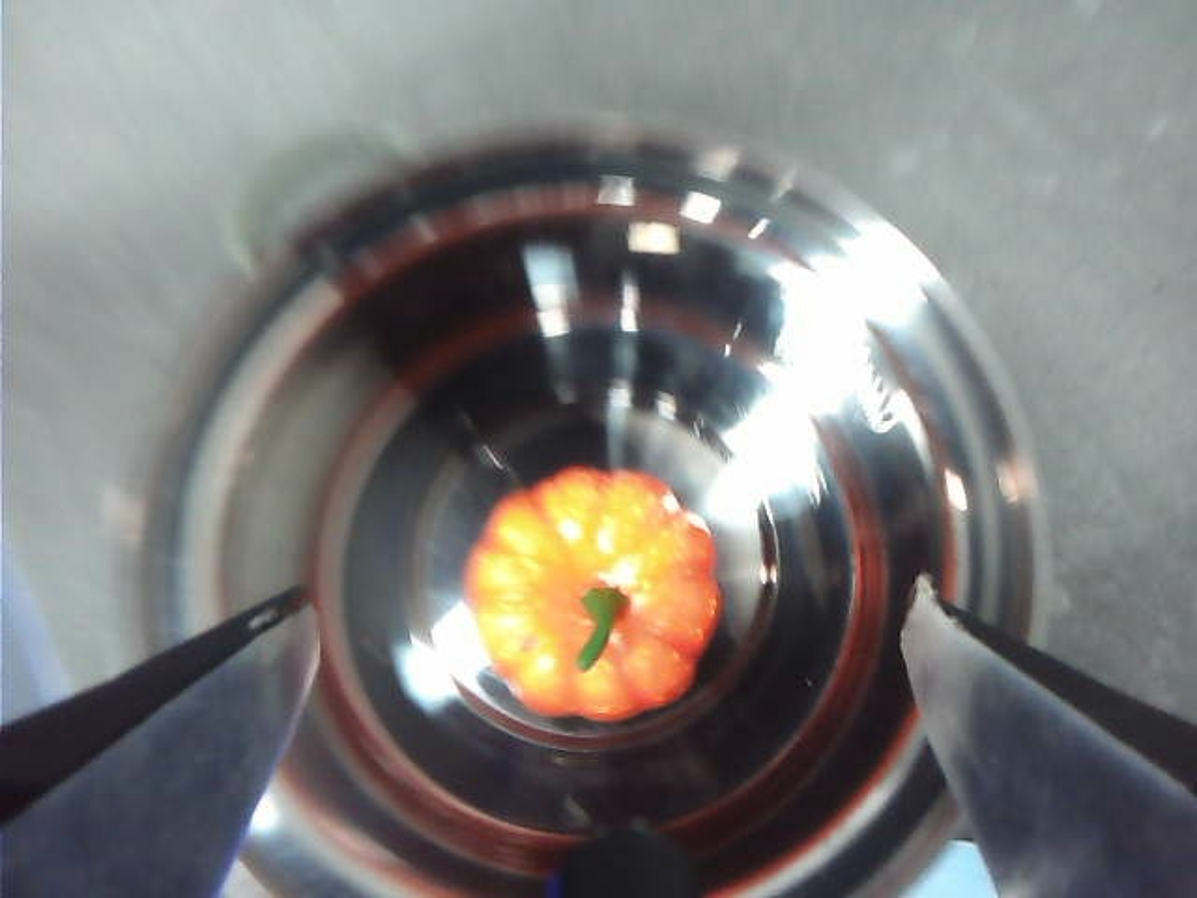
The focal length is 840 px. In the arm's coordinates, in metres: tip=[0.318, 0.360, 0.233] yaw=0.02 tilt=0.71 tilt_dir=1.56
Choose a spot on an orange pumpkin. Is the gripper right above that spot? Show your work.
Orange pumpkin: at (593, 592)
Going straight down, the gripper lands at: (598, 666)
Gap right in the image ≈ -0.002 m
Gap up in the image ≈ 0.020 m
Image right, in the arm's axes = (cos(yaw), sin(yaw)) = (cos(0.02), sin(0.02)) = (1.000, 0.020)
Image up, in the arm's axes = (-sin(yaw), cos(yaw)) = (-0.020, 1.000)
Move = gap right × image right + gap up × image up = -0.002 × (1.000, 0.020) + 0.020 × (-0.020, 1.000) = (-0.002, 0.020) m
Goal = tip + move = (0.318, 0.360) + (-0.002, 0.020) = (0.316, 0.380) m
Length of the move = √((-0.002)² + 0.020²) = 0.02010 m
Lined up (within 0.02 m)? 0.02010 ≥ 0.02, so no
